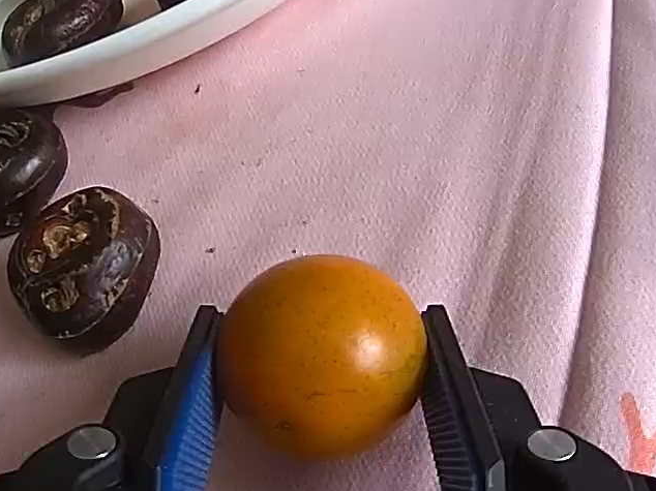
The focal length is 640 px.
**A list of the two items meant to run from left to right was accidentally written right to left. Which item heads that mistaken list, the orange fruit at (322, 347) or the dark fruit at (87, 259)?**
The orange fruit.

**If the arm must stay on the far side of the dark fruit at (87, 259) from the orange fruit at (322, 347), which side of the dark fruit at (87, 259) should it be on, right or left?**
Left.

